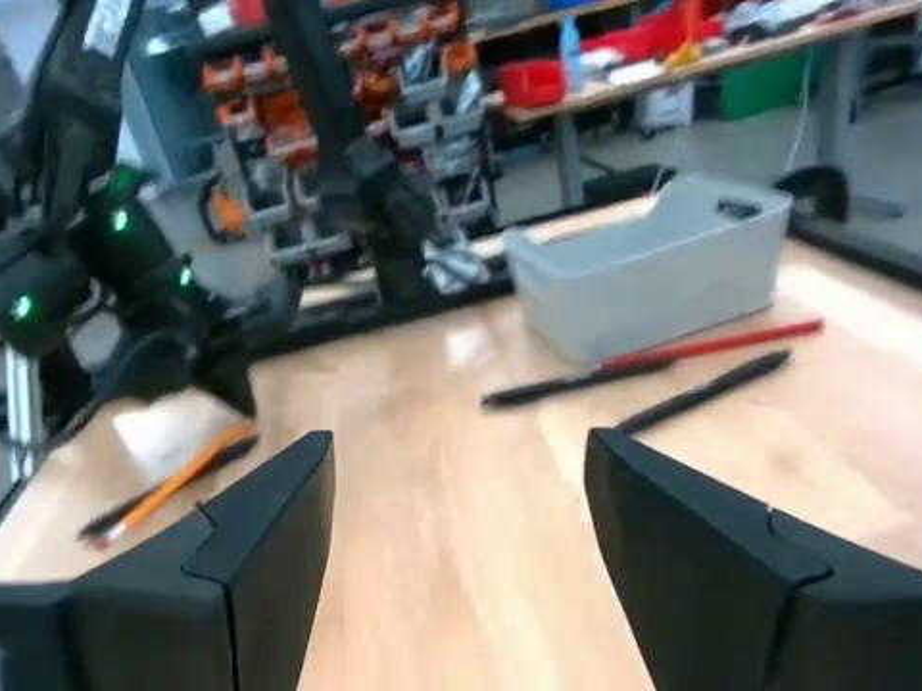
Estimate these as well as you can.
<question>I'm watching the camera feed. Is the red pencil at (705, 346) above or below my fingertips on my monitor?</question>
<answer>above</answer>
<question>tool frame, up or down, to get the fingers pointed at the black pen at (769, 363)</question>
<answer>down</answer>
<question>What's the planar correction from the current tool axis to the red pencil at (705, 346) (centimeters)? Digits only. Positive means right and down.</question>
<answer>(+21.4, +10.2)</answer>
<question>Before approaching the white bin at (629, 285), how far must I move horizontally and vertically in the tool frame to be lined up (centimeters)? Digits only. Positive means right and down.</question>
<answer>(+15.4, +5.8)</answer>
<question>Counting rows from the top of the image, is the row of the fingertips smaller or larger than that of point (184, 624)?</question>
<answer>smaller</answer>
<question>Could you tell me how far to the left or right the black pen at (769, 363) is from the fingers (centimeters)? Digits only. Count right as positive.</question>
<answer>+23.9</answer>
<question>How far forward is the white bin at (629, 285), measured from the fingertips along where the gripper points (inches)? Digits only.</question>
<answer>13.3</answer>
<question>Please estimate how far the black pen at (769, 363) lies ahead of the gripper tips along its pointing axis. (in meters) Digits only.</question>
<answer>0.292</answer>
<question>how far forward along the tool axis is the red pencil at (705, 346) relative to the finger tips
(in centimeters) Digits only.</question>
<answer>33.0</answer>
